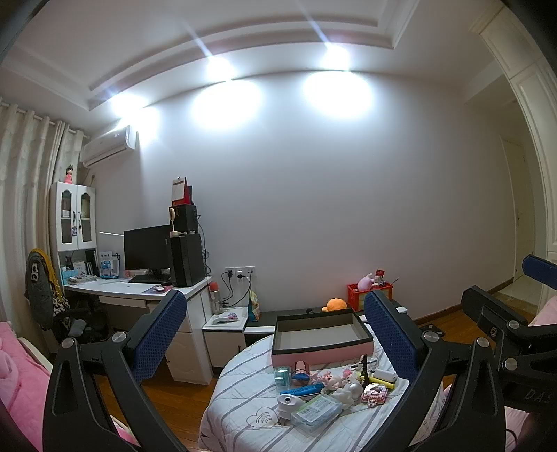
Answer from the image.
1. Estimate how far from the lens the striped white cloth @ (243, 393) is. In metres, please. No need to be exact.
0.4 meters.
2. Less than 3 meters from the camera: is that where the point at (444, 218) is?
Yes.
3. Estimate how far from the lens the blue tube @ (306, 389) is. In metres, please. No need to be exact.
0.4 meters.
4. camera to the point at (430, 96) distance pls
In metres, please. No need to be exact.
1.6 meters.
